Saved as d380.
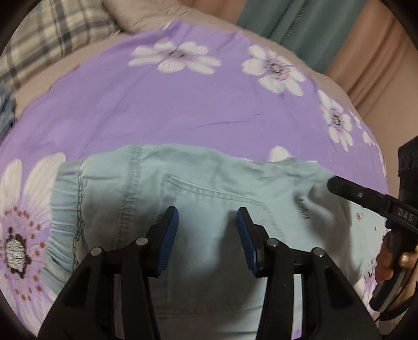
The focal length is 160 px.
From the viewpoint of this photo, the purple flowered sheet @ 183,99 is 22.2 cm away.
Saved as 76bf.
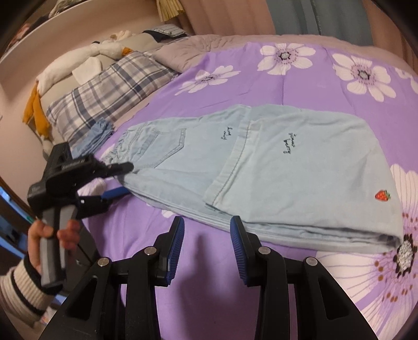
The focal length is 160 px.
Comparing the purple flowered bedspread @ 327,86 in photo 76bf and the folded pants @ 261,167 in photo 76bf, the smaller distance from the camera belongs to the folded pants.
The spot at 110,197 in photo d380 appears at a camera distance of 9.2 cm.
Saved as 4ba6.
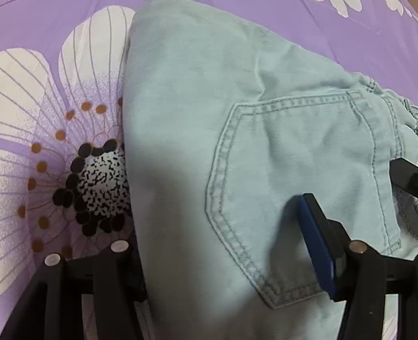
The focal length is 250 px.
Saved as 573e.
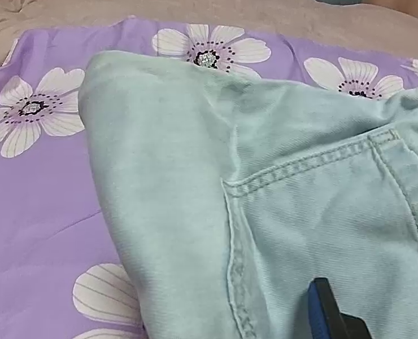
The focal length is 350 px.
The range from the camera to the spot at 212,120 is 13.9 cm.
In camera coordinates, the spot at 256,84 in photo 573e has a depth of 14.8 cm.
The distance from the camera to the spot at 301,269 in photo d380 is 6.0 cm.
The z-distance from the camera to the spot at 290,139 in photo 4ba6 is 10.9 cm.
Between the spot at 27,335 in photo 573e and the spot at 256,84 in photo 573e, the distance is 25.4 cm.
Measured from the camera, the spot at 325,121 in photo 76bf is 15.7 cm away.
